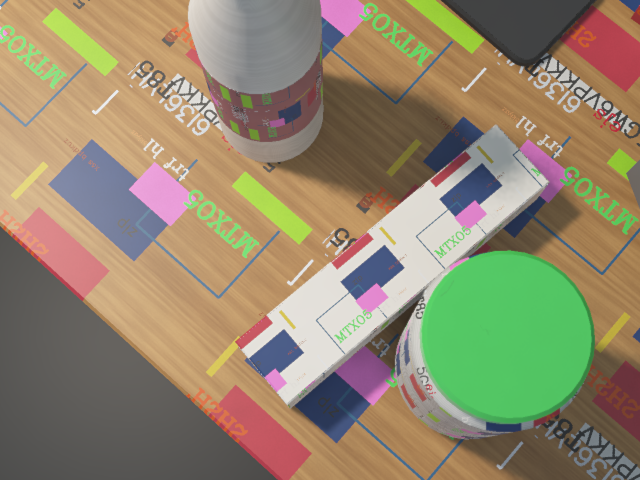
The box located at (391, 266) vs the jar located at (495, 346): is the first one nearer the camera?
No

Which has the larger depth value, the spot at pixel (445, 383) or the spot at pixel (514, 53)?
The spot at pixel (514, 53)

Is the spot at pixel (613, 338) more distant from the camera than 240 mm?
Yes

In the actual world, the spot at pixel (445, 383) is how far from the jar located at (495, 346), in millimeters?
Approx. 26 mm

